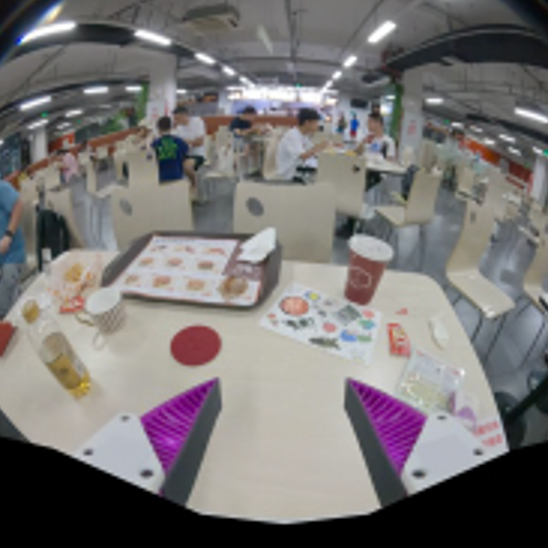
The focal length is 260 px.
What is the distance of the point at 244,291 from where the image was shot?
538 millimetres

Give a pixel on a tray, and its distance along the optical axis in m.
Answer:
[190, 265], 0.607 m

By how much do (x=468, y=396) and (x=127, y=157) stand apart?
2.630 metres

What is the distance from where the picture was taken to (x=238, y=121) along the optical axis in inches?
145.54

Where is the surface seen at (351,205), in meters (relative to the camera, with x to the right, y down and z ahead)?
(0.539, -0.486, 1.732)

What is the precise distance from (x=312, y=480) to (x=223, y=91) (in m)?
8.266

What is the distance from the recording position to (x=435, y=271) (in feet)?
6.888

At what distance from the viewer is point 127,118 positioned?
5505 mm

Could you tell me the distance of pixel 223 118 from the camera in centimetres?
498.9

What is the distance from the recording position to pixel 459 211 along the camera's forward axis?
400.9 cm

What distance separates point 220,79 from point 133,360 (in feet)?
26.672

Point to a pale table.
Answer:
[265,402]

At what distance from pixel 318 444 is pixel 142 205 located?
0.917 m

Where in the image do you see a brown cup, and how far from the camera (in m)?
[366,268], 0.466 m

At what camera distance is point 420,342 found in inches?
17.08

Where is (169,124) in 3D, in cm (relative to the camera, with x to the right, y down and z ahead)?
(-98.2, -139.4, 198.7)

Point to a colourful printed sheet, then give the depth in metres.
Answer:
(324, 321), 0.481 metres

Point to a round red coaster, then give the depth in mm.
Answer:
(196, 345), 421 mm

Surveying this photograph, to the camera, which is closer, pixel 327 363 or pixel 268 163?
pixel 327 363

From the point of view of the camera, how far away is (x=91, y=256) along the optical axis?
643 millimetres

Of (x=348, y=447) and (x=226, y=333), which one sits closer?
(x=348, y=447)

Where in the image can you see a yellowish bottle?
[64, 363]
